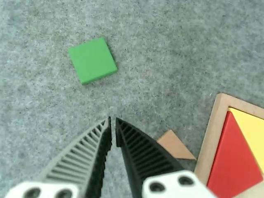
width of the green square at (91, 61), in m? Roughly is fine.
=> About 0.04 m.
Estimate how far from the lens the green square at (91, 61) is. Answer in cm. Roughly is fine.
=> Close to 17 cm.
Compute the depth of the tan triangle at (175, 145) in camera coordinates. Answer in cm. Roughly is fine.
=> 17 cm, roughly.
